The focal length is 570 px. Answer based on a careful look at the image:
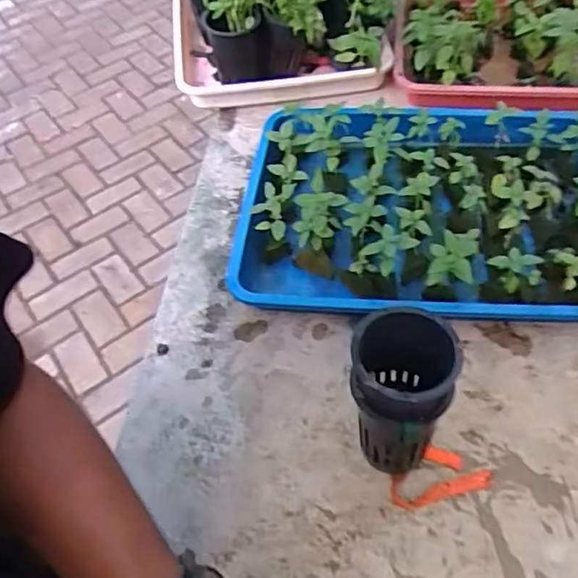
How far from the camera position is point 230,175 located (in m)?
0.738

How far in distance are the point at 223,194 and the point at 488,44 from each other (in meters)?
0.452

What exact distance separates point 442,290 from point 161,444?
31.0cm

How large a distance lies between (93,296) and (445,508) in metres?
1.553

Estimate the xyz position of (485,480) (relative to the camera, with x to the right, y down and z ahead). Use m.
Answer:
(0.165, 0.160, 0.473)

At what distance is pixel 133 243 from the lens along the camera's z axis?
1.954m

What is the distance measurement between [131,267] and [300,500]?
150.6 cm

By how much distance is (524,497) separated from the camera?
1.513 ft

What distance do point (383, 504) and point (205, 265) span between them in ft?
1.042

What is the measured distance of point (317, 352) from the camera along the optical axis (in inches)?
22.59

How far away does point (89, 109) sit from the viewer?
7.962 feet

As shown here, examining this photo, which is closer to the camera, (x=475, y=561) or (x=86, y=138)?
(x=475, y=561)

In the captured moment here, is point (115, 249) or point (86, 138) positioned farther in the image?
point (86, 138)

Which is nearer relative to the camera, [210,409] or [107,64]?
[210,409]

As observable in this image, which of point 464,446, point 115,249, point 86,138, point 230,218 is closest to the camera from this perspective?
point 464,446

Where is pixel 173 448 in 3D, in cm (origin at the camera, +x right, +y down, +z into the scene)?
(-10.1, 14.1, 52.7)

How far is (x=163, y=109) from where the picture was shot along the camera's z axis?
2.404 meters

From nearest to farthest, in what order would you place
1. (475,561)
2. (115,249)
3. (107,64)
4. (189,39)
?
(475,561)
(189,39)
(115,249)
(107,64)

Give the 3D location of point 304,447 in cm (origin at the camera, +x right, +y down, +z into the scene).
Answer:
(1.5, 14.0, 51.4)

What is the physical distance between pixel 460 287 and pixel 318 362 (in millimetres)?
170

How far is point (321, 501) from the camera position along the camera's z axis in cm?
48.3

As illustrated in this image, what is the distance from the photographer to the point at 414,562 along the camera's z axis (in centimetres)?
44.4

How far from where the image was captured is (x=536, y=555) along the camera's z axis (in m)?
0.434
